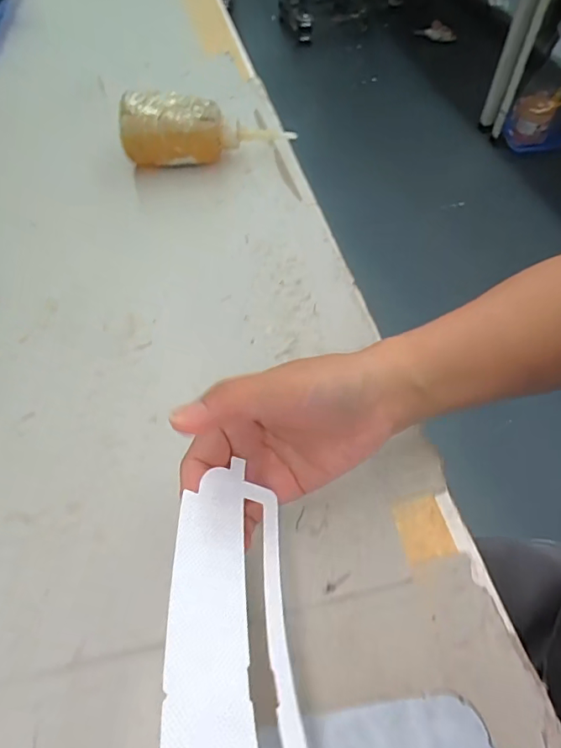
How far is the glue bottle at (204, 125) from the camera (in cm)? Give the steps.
Edges: (119, 133), (296, 134)
Real size ≈ 18.0 cm
Size in the image = √((296 - 119)² + (134 - 133)²) = 177 px
Focal length ≈ 490 px
Depth = focal length × real size / size in the image = 490 × 18.0 / 177 = 49.8 cm
